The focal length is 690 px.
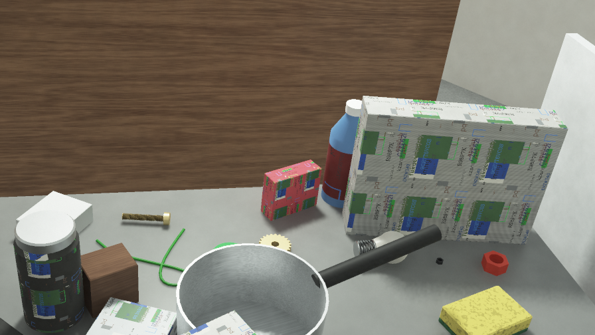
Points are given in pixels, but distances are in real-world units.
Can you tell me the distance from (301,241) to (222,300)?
0.177 meters

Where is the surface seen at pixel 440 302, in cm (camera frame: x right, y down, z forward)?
(19.3, 18.1, 92.6)

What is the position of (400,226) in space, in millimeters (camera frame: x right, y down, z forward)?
(153, 89, 1023)

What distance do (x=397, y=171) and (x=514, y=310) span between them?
0.241m

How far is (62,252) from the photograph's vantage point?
75.3cm

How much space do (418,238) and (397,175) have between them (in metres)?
0.149

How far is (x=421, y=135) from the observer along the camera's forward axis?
3.078ft

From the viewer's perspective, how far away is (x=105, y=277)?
81.2cm

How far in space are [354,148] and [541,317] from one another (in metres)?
0.344

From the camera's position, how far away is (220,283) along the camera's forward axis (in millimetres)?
852

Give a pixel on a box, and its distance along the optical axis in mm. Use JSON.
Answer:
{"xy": [450, 169], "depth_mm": 971}

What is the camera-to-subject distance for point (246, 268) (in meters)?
0.853

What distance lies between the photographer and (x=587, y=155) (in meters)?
1.048

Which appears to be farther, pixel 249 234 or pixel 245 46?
pixel 245 46

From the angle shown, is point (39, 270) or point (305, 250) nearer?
point (39, 270)

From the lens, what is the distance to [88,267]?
2.686ft

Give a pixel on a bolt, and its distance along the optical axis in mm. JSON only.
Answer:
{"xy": [149, 217], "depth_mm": 991}

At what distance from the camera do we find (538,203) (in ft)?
3.317
